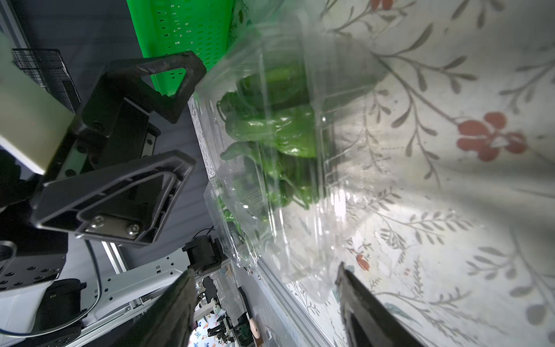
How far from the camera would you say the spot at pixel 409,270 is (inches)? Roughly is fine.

Depth: 5 inches.

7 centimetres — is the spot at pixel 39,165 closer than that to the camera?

no

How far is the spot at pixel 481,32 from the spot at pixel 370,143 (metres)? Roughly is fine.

About 0.06 metres.

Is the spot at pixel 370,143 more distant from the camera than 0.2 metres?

no

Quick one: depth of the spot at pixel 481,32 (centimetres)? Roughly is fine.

I'd say 7 centimetres.

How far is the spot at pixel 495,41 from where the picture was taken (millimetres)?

It's 70 millimetres away.

